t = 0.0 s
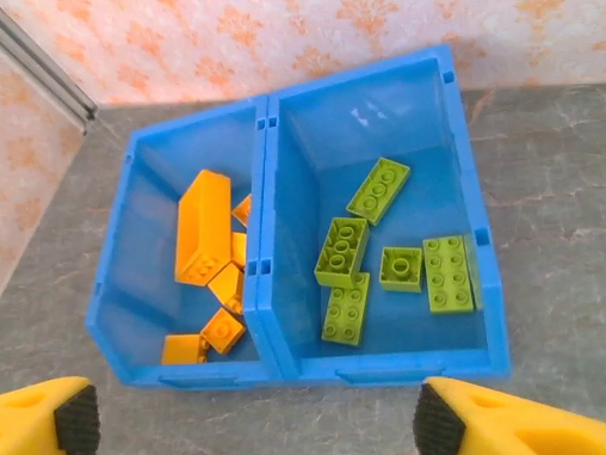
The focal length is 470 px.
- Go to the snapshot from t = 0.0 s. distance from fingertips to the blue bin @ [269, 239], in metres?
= 0.250
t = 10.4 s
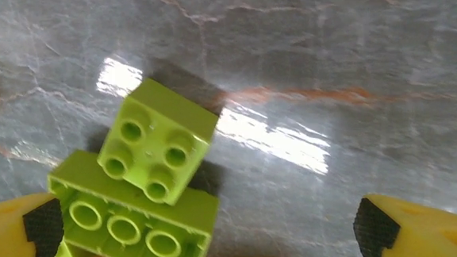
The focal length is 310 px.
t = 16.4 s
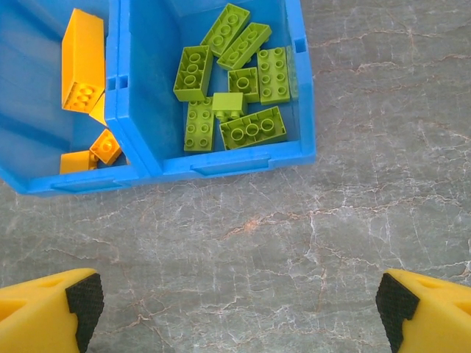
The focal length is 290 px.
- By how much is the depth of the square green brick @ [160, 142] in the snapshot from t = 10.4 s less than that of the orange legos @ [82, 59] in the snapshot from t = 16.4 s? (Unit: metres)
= 0.210
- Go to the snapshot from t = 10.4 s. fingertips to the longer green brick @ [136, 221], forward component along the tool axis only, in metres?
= 0.014
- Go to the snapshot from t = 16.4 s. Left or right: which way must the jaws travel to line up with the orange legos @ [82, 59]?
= left
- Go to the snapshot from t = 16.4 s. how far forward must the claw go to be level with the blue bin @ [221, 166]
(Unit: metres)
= 0.174
